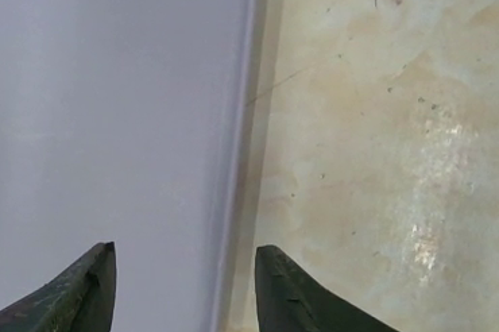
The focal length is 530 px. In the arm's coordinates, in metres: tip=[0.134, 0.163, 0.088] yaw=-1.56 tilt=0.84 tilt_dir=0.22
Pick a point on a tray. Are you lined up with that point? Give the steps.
Tray: pixel (8, 43)
Where the gripper would land, going straight down: (229, 224)
Offset right in the image ≈ -0.101 m
Offset up in the image ≈ 0.079 m
Image right, in the arm's axes = (cos(yaw), sin(yaw)) = (cos(-1.56), sin(-1.56)) = (0.011, -1.000)
Image up, in the arm's axes = (-sin(yaw), cos(yaw)) = (1.000, 0.011)
Move = offset right · image right + offset up · image up = -0.101 · (0.011, -1.000) + 0.079 · (1.000, 0.011) = (0.078, 0.102) m
Target = tip + move = (0.134, 0.163) + (0.078, 0.102) = (0.212, 0.265) m
Distance to move = √(0.078² + 0.102²) = 0.128 m
Lined up (within 0.02 m)? 0.128 ≥ 0.02, so no
